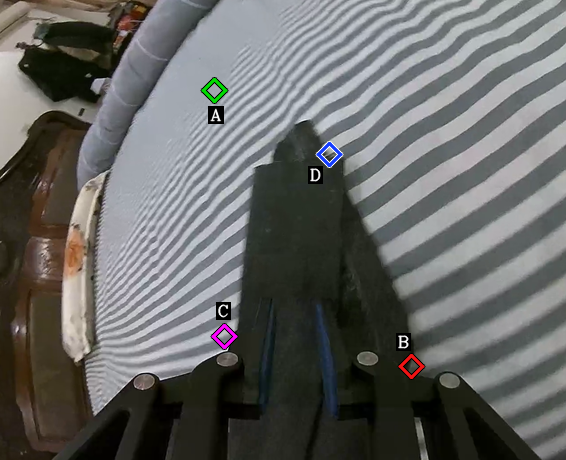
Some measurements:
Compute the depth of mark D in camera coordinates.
around 157 mm
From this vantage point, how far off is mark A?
around 311 mm
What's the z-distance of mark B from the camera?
around 100 mm
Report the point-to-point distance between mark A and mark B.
around 349 mm
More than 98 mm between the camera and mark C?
yep
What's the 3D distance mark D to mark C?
around 148 mm
